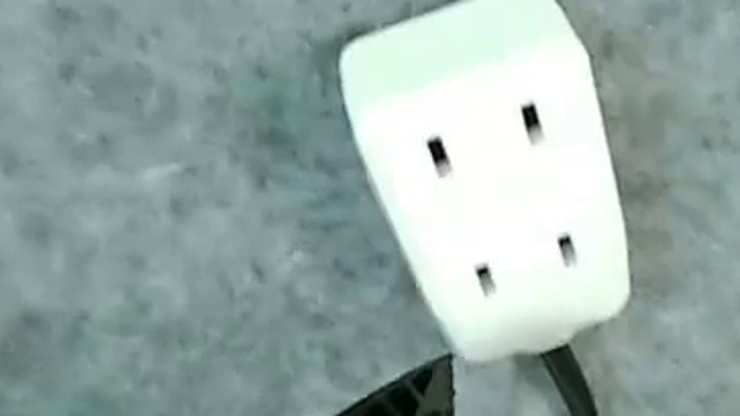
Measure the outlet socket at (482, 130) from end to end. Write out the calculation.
True span ~ 4.9 cm
Edges: (440, 10), (558, 343)
Span in pixels = sqrt((558 - 440)**2 + (343 - 10)**2) = 353 px
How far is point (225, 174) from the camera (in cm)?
12.9
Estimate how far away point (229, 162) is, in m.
0.128
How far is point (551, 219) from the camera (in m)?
0.119
